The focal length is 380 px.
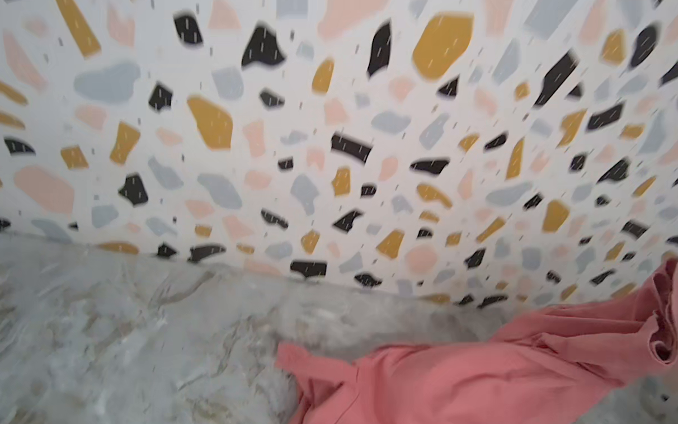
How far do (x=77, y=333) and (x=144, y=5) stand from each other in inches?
11.93

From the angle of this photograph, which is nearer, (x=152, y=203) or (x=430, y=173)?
(x=152, y=203)

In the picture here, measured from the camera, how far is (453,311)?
1.996 ft

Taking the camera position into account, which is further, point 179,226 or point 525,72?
point 179,226

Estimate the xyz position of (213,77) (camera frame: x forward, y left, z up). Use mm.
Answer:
(392, 126, 123)

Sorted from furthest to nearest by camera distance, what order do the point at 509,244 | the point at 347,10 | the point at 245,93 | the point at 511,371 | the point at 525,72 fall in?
1. the point at 509,244
2. the point at 525,72
3. the point at 245,93
4. the point at 347,10
5. the point at 511,371

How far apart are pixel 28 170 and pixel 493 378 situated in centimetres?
52.6

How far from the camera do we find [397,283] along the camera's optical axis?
61.8 cm

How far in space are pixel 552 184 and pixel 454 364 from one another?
0.32 metres

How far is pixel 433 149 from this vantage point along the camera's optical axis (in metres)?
0.48

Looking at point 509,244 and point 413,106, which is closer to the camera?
point 413,106

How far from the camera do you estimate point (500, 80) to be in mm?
442

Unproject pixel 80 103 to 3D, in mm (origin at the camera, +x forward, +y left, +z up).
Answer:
(385, 257, 99)

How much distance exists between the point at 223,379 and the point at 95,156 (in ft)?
0.88

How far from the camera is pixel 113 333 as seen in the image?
0.39 metres

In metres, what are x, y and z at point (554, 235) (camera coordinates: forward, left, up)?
(0.603, -0.342, -0.038)

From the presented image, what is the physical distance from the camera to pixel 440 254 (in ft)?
1.94

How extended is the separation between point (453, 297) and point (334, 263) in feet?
0.79

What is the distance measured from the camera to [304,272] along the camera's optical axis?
22.52 inches

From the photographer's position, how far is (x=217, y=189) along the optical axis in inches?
18.38

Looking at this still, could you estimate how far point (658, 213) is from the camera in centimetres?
60.5

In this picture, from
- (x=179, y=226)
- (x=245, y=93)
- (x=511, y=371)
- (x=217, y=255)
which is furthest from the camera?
(x=217, y=255)

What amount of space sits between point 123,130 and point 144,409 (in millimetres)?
267
